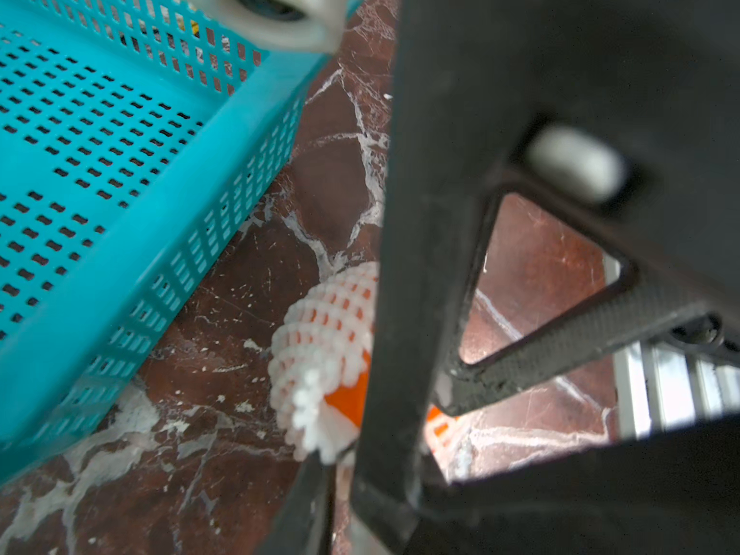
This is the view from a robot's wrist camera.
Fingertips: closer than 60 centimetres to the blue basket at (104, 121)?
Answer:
Yes.
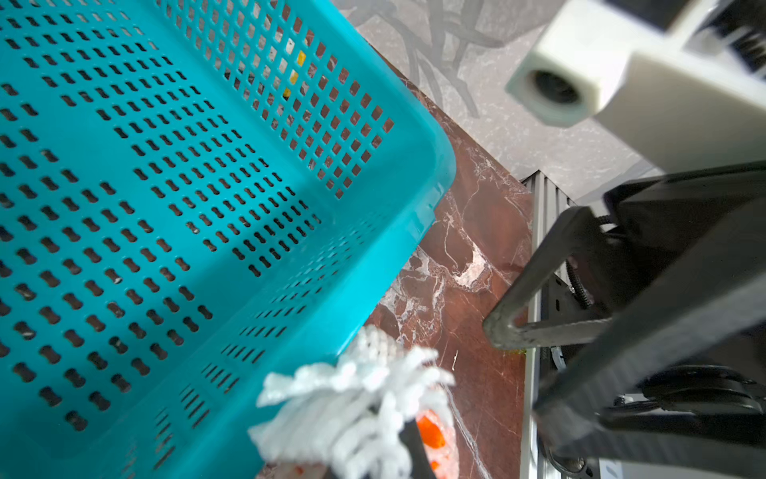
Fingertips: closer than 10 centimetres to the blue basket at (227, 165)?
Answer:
No.
